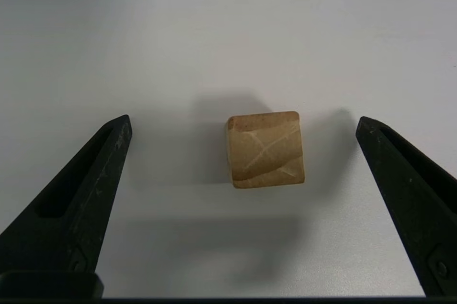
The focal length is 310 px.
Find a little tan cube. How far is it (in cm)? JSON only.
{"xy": [265, 150], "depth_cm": 11.1}
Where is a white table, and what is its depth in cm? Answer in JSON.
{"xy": [219, 46], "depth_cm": 14.1}
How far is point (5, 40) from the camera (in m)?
0.138
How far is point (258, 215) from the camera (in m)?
0.137
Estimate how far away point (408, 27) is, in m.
0.145
